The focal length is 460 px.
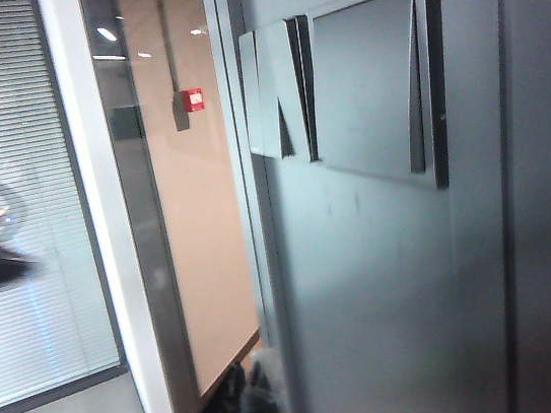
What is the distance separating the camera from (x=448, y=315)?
0.215 metres

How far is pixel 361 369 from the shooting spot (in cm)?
31.3

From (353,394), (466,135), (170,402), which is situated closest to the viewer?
(466,135)

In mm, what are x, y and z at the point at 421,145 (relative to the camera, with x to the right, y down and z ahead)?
(62, -26, 193)

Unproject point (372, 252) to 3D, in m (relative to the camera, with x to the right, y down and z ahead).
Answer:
(0.056, 0.026, 0.262)

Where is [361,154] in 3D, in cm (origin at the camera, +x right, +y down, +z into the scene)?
(4.3, -2.6, 23.0)

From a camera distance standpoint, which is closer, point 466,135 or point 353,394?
point 466,135

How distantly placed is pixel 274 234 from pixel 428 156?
21.2 cm

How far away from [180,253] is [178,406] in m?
0.516

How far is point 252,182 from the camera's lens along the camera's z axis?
1.252 feet

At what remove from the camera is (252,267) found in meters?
0.427

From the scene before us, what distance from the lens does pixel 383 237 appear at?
24.9cm

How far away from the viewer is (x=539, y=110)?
14.6 centimetres

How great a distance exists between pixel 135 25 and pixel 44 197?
0.732m

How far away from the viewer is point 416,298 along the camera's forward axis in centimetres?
23.5

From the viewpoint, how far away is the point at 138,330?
5.025 feet

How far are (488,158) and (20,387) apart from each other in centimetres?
210.1

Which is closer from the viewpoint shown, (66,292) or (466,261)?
(466,261)

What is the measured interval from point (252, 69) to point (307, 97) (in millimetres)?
70

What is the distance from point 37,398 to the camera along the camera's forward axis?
1854 mm

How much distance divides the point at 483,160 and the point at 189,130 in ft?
5.903

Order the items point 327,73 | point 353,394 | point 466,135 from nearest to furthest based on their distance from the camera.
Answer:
point 466,135 < point 327,73 < point 353,394

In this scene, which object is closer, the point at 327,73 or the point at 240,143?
the point at 327,73
